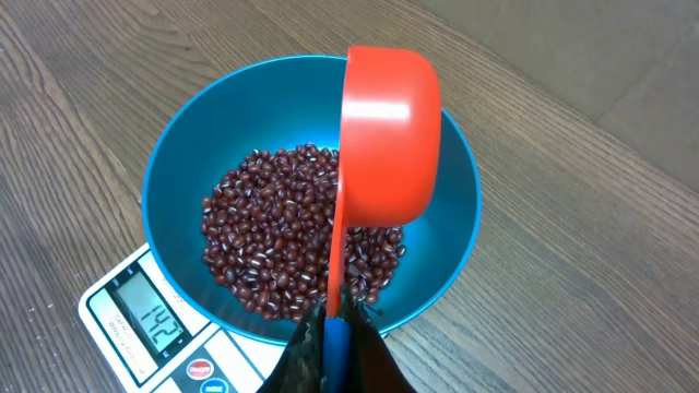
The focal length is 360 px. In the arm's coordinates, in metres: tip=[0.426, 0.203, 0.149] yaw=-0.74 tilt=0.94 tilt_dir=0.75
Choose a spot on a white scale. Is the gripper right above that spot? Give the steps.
White scale: pixel (170, 353)
Spot straight below the gripper: (322, 362)
Gap right in the picture ~ -0.091 m
Gap up in the picture ~ 0.003 m
Picture right, in the arm's axes = (cos(yaw), sin(yaw)) = (cos(-0.74), sin(-0.74)) = (0.738, -0.674)
Picture up, in the arm's axes = (-sin(yaw), cos(yaw)) = (0.674, 0.738)
Move = gap right * picture right + gap up * picture up = -0.091 * (0.738, -0.674) + 0.003 * (0.674, 0.738) = (-0.065, 0.064) m
Target = tip + move = (0.426, 0.203) + (-0.065, 0.064) = (0.361, 0.267) m
Length of the move = sqrt((-0.065)**2 + 0.064**2) = 0.091 m
Lined up (within 0.02 m)? 0.091 >= 0.02, so no
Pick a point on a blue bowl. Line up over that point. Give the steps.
Blue bowl: pixel (268, 108)
Spot straight below the gripper: (322, 362)
Gap right in the picture ~ -0.044 m
Gap up in the picture ~ 0.148 m
Picture right, in the arm's axes = (cos(yaw), sin(yaw)) = (cos(-0.74), sin(-0.74)) = (0.738, -0.674)
Picture up, in the arm's axes = (-sin(yaw), cos(yaw)) = (0.674, 0.738)
Move = gap right * picture right + gap up * picture up = -0.044 * (0.738, -0.674) + 0.148 * (0.674, 0.738) = (0.067, 0.139) m
Target = tip + move = (0.426, 0.203) + (0.067, 0.139) = (0.493, 0.342) m
Length of the move = sqrt(0.067**2 + 0.139**2) = 0.154 m
Already lined up (within 0.02 m)? 0.154 >= 0.02, so no
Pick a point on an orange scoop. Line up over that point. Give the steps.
Orange scoop: pixel (391, 107)
Spot straight below the gripper: (322, 362)
Gap right in the picture ~ 0.010 m
Gap up in the picture ~ 0.055 m
Picture right, in the arm's axes = (cos(yaw), sin(yaw)) = (cos(-0.74), sin(-0.74)) = (0.738, -0.674)
Picture up, in the arm's axes = (-sin(yaw), cos(yaw)) = (0.674, 0.738)
Move = gap right * picture right + gap up * picture up = 0.010 * (0.738, -0.674) + 0.055 * (0.674, 0.738) = (0.044, 0.034) m
Target = tip + move = (0.426, 0.203) + (0.044, 0.034) = (0.470, 0.237) m
Length of the move = sqrt(0.044**2 + 0.034**2) = 0.056 m
Already lined up (within 0.02 m)? 0.056 >= 0.02, so no
